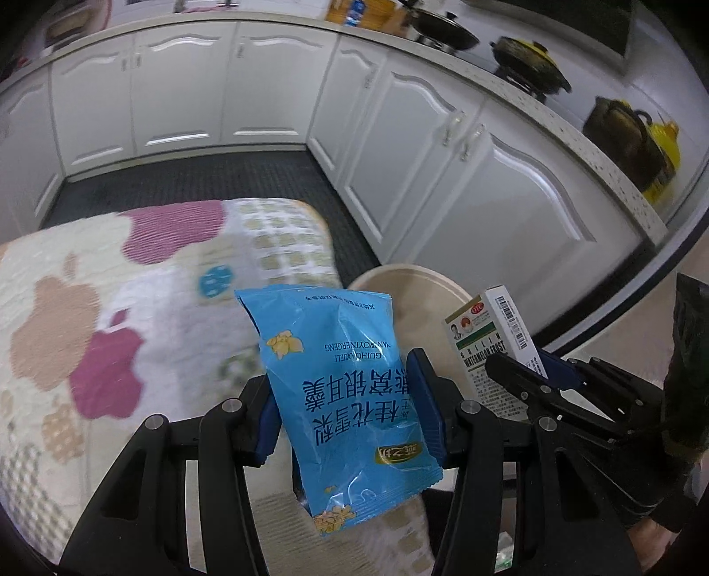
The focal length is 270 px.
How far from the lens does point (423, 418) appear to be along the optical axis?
9.0cm

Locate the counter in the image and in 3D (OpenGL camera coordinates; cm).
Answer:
(503, 88), at (31.7, 42.0, -38.6)

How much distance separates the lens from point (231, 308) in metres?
0.20

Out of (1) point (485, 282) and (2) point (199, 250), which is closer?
(2) point (199, 250)

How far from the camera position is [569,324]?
1.364 ft

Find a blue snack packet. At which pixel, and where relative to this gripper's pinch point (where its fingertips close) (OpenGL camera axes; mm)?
(341, 390), offset (-3, -4, 31)

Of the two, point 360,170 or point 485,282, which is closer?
point 485,282

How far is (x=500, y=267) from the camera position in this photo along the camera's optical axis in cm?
55.1

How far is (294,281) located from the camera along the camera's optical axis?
0.774ft

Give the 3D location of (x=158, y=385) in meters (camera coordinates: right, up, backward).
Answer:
(-0.138, -0.068, -0.151)

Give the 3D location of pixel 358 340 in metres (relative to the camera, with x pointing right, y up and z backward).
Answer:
(0.003, -0.021, -0.109)

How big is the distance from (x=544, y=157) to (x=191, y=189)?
123.2 cm

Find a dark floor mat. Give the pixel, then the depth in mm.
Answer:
(200, 177), 1033 mm

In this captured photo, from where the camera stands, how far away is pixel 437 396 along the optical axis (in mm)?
84

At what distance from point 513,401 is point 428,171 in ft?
2.22

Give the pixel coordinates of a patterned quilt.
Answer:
[111, 319]

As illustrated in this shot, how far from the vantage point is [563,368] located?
0.437 feet

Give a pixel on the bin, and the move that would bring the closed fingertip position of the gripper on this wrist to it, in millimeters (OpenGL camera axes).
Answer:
(412, 277), offset (92, 53, -270)

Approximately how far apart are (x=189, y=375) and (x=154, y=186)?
1191 mm

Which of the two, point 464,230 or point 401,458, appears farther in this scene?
point 464,230

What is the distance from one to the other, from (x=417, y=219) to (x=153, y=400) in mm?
756

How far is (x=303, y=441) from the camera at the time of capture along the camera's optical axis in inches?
3.55
